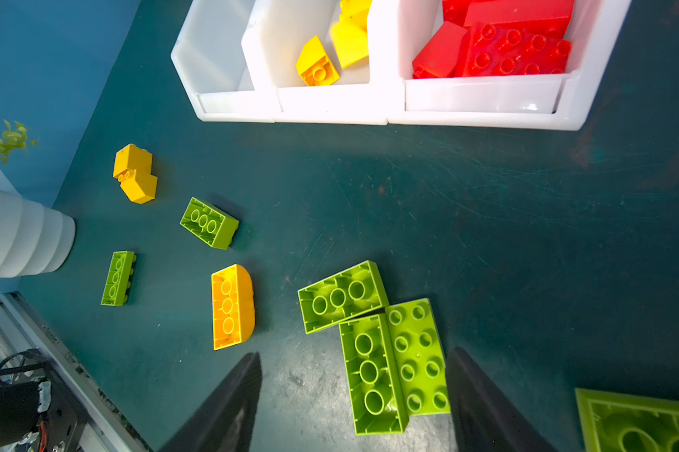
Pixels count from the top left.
- Seen from the camera, which is farther off, the green brick seen at (379, 413) or the yellow sloped lego seen at (233, 309)? Tell me briefly.
- That's the yellow sloped lego.
- will need to grip the yellow sloped lego seen at (233, 309), how wide is it
No need to be exact. Tell me briefly.
- Just about 0.04 meters.
- Along the viewing direction, how far away is the small yellow plastic brick seen at (316, 70)? No need to be exact. Tell me briefly.
- Depth: 0.26 meters.
